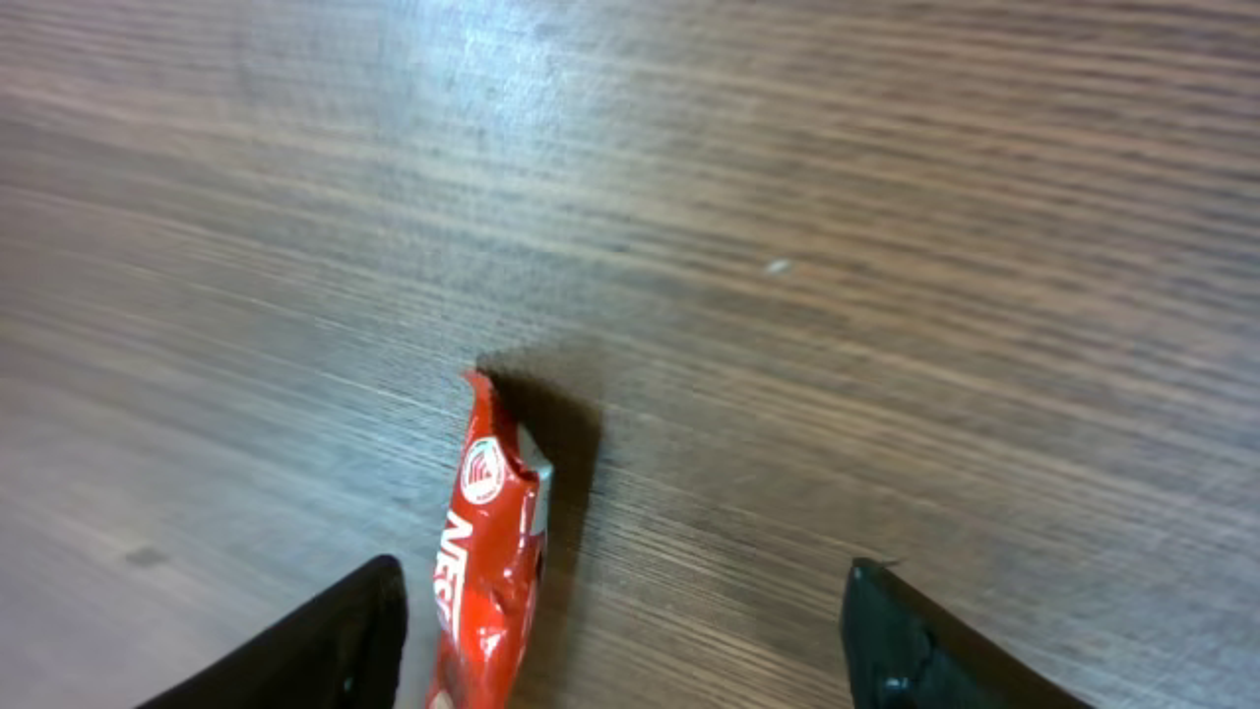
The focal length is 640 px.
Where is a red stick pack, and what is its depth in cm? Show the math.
Pixel: (487, 572)
Edges: (441, 538), (542, 554)
Span in pixels = √((542 − 441)² + (554 − 538)²) = 102 px
Actual span ≈ 2.3 cm
Distance = focal length × actual span / span in pixels = 640 × 2.3 / 102 = 14.4 cm
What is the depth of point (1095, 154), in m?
0.103
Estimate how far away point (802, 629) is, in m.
0.142
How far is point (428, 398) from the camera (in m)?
0.159
